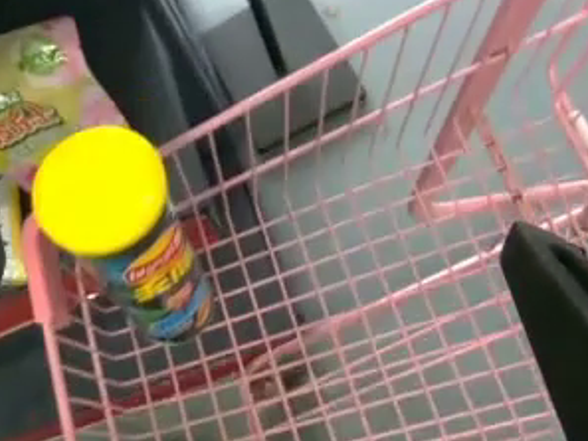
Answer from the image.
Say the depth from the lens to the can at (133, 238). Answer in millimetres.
~315 millimeters
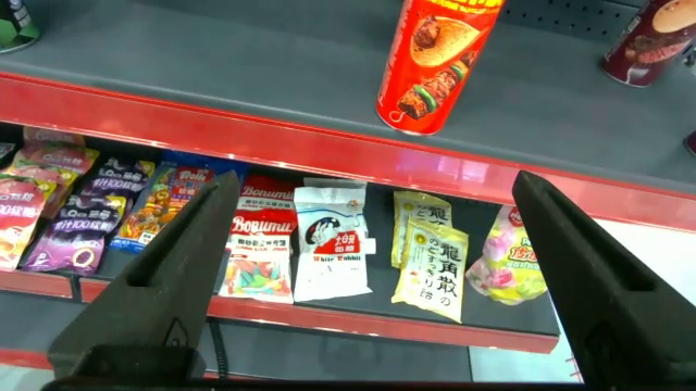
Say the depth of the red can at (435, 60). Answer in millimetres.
~260 millimeters
